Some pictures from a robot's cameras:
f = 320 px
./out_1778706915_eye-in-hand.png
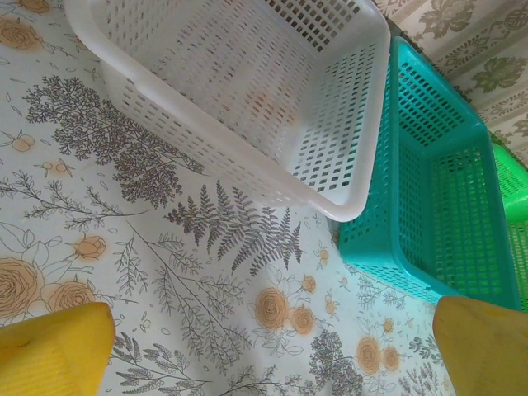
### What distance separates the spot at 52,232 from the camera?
Approximately 9.3 in

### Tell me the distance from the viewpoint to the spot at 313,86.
Approximately 18.2 in

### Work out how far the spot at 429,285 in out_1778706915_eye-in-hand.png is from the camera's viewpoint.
Approximately 11.9 in

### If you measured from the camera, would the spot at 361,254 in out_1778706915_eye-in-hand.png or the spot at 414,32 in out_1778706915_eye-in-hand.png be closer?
The spot at 361,254 in out_1778706915_eye-in-hand.png

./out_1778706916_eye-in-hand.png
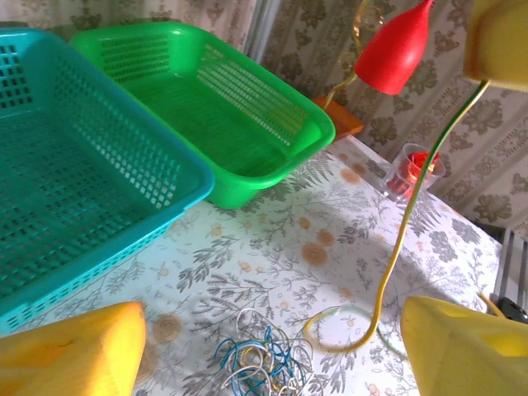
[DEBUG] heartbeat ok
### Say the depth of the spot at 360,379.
Approximately 14.2 in

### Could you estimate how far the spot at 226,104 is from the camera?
Approximately 24.3 in

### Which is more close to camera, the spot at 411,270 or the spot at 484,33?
The spot at 484,33

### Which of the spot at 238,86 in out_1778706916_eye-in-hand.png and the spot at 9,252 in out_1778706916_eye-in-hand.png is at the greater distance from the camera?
The spot at 238,86 in out_1778706916_eye-in-hand.png

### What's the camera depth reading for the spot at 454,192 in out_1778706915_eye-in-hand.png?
Approximately 21.0 in

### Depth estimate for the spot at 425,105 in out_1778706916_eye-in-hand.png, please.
Approximately 25.9 in

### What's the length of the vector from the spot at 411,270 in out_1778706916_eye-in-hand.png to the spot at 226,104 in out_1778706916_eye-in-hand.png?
Approximately 17.3 in

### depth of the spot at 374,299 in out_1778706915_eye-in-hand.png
Approximately 16.2 in

